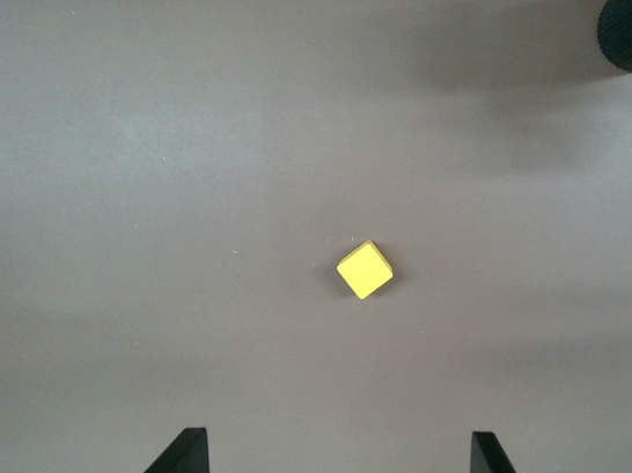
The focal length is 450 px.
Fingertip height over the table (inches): 16.6
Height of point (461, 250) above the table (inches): 0.0
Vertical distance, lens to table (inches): 22.5
